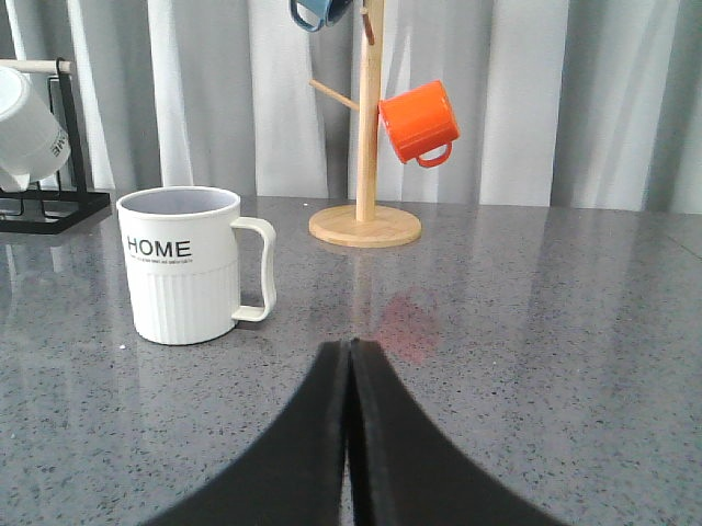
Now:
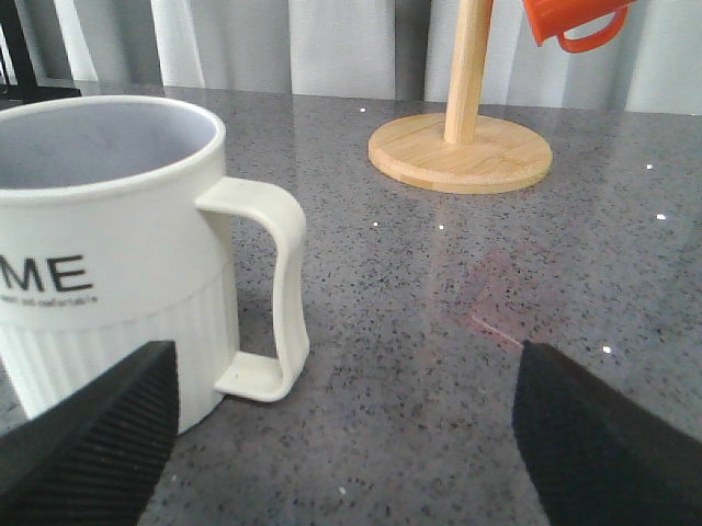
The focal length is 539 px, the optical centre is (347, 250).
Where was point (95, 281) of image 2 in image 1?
[193, 252]
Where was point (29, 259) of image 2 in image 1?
[168, 242]
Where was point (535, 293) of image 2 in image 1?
[396, 288]
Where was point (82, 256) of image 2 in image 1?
[189, 241]
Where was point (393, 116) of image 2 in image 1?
[325, 207]
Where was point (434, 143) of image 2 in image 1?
[350, 221]
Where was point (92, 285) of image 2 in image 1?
[191, 254]
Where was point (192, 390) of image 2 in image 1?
[222, 314]
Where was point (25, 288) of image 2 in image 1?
[164, 255]
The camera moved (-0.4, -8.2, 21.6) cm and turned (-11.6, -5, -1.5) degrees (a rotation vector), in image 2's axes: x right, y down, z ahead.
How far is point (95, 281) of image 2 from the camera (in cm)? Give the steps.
Same point in image 1: (193, 252)
Lens distortion: small
Corrected for the turn = (193, 252) rotated by (11.6, 5, 1.5) degrees = (242, 139)
Shift in x = 242 - 95 = 147 px
Pixels from centre = 242 - 347 = -105 px
Depth = (focal length * move right - pixels from centre * move ahead) / shift = (539 * (-0.4) - (-105) * 21.6) / 147 = (-215.6 - (-2268)) / 147 = 2052.4 / 147 = 14.0 cm
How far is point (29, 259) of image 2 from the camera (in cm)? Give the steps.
Same point in image 1: (168, 242)
Lens distortion: small
Corrected for the turn = (168, 242) rotated by (11.6, 5, 1.5) degrees = (217, 128)
Shift in x = 217 - 29 = 188 px
Pixels from centre = 217 - 347 = -130 px
Depth = (focal length * move right - pixels from centre * move ahead) / shift = (539 * (-0.4) - (-130) * 21.6) / 188 = (-215.6 - (-2808)) / 188 = 2592.4 / 188 = 13.8 cm
